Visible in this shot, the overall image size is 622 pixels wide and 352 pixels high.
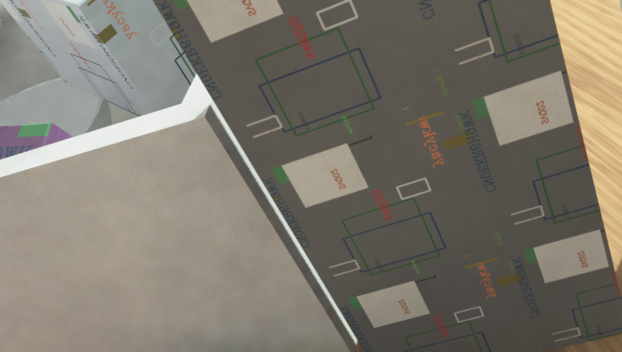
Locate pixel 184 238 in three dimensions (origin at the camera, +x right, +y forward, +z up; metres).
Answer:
(-0.043, 0.237, -0.022)

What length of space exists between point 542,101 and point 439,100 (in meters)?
0.03

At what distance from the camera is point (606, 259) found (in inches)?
8.17

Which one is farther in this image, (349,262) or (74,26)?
(74,26)

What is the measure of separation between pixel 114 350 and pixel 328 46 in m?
0.18

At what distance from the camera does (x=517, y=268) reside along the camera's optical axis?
0.21m

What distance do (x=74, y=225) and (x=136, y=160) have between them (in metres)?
0.04

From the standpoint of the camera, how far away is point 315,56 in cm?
16.8

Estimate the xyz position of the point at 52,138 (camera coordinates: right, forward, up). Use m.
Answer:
(-0.109, 0.291, 0.016)

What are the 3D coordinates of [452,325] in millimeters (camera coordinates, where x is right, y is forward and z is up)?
(47, 228, -49)

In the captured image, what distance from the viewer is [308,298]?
9.76 inches

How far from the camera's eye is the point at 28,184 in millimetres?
231

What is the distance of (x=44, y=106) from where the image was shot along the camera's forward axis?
486 millimetres

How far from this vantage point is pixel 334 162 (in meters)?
0.19

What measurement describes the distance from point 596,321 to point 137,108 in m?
0.25

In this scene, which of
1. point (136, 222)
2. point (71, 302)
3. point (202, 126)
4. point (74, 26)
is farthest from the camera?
point (74, 26)

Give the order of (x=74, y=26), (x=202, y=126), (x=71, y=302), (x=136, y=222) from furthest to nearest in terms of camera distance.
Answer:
(x=74, y=26) > (x=71, y=302) > (x=136, y=222) > (x=202, y=126)

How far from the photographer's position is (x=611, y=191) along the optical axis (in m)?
0.28

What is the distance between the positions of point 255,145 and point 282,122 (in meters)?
0.01

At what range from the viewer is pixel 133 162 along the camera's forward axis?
0.712 feet

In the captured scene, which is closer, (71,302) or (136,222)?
(136,222)

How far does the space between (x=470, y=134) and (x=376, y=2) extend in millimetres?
45
